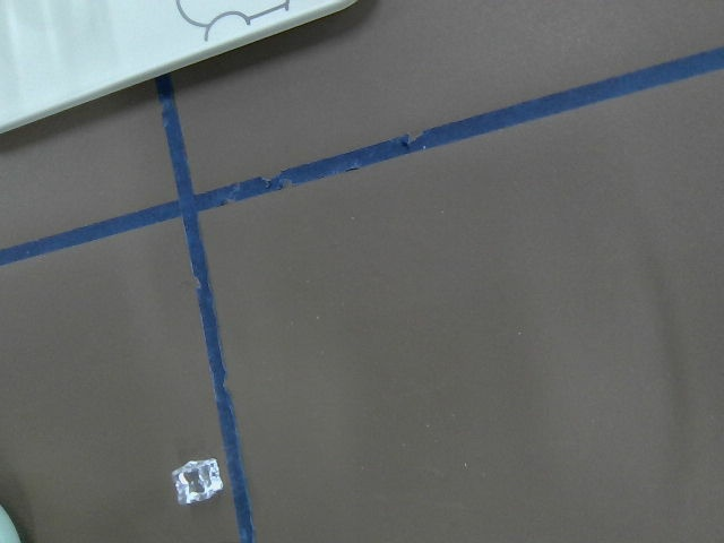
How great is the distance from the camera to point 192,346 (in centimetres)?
29.9

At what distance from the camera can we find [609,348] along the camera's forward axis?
0.248 metres

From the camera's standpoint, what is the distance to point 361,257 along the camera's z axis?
277mm

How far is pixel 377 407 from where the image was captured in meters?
0.274

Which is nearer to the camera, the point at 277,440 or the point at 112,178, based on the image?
the point at 277,440

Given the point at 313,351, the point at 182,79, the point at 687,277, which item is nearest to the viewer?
the point at 687,277

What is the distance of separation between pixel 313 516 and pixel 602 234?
20.7cm

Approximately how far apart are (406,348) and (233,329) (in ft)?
0.322

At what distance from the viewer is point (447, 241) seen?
0.876 feet

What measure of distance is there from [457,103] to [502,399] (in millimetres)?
151

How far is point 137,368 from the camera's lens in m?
0.307

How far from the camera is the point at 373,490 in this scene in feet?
0.897

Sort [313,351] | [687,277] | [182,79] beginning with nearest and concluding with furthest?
[687,277]
[313,351]
[182,79]

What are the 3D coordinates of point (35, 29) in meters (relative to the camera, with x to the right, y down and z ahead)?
(-0.206, -0.151, 0.327)

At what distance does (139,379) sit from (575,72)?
28.9 centimetres

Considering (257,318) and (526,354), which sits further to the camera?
(257,318)

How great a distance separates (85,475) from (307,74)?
27.0 cm

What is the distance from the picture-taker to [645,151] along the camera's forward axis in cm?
24.6

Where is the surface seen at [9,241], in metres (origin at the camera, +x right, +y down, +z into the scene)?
(-0.224, -0.018, 0.331)

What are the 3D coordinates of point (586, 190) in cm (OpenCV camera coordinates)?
(10.7, -3.8, 25.2)

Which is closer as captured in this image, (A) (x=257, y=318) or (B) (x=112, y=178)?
(A) (x=257, y=318)

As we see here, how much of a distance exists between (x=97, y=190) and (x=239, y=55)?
11.8 centimetres

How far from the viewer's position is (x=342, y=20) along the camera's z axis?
0.925 ft
